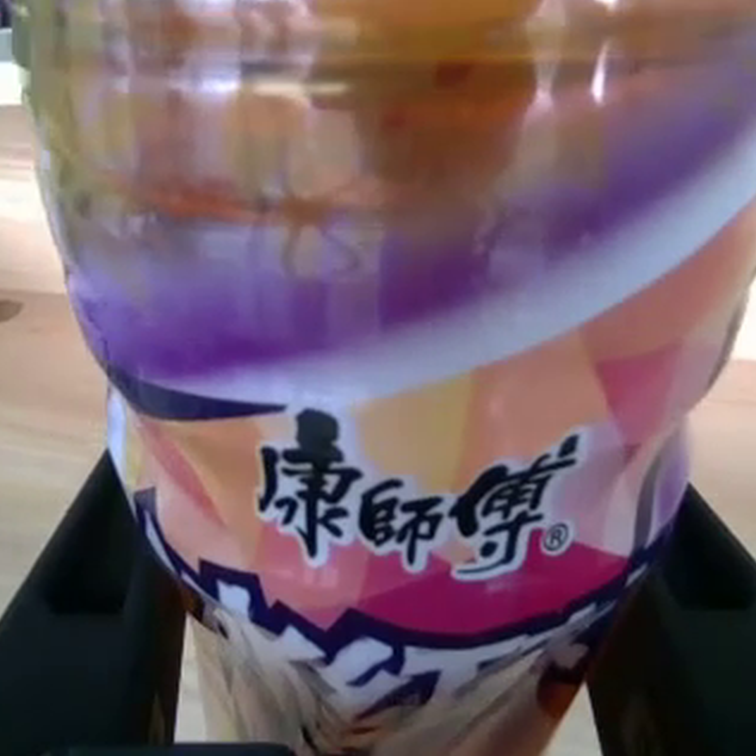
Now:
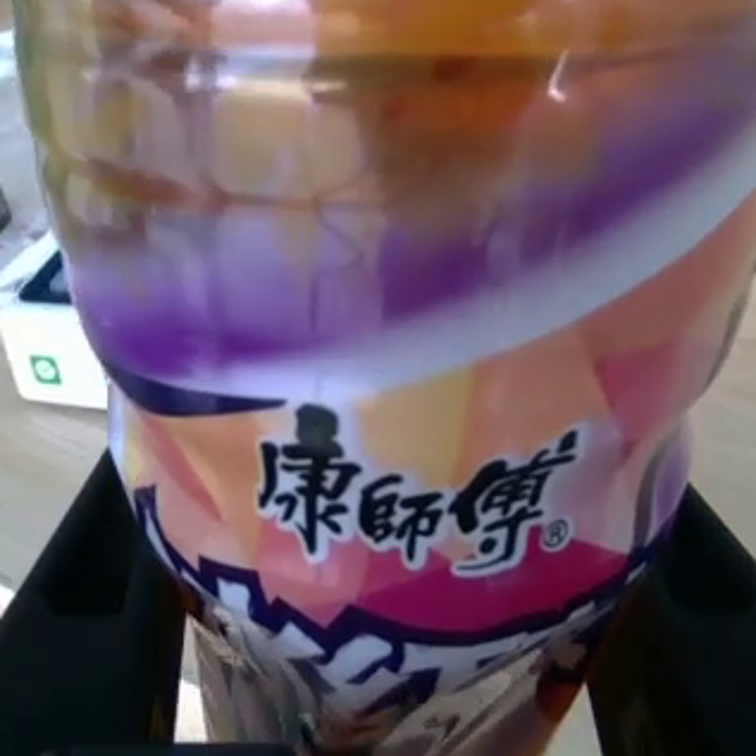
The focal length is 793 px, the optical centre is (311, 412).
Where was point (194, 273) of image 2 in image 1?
moved
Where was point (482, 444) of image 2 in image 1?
moved
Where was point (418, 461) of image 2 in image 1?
moved
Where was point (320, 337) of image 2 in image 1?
moved
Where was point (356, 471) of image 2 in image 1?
moved
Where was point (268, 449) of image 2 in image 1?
moved
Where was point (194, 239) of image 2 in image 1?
moved
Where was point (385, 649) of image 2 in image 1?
moved
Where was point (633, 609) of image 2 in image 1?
on the gripper
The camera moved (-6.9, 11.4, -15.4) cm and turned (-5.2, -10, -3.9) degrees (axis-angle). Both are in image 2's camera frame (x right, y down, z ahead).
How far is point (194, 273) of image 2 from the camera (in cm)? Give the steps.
Same point in image 1: it moved, so can't triangulate
Depth by eye ≈ 6.1 cm
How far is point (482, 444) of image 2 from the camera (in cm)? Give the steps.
Same point in image 1: it moved, so can't triangulate
Depth by eye ≈ 6.5 cm
